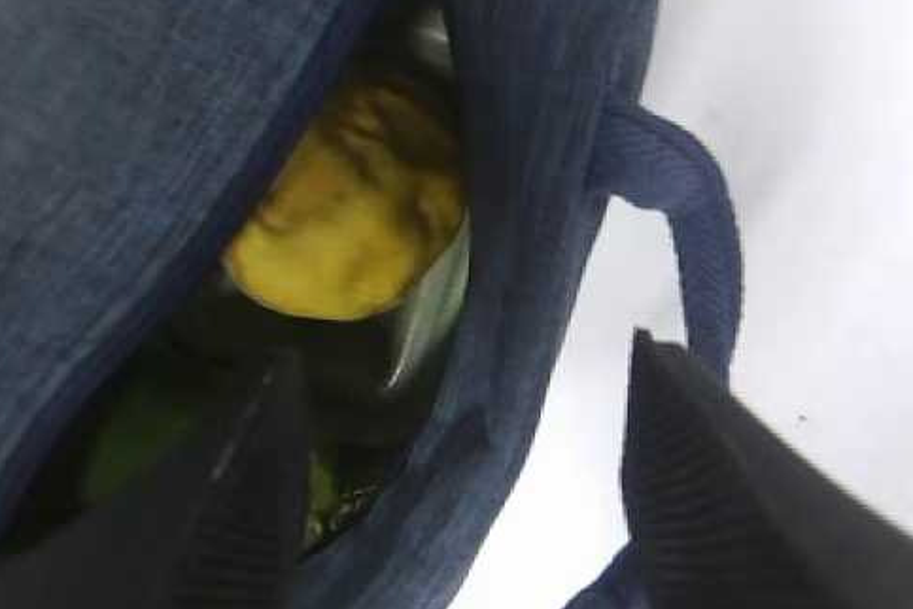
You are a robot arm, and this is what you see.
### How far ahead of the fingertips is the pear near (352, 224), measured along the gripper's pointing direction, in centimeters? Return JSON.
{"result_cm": 9.4}

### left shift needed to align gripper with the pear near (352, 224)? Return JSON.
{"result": true}

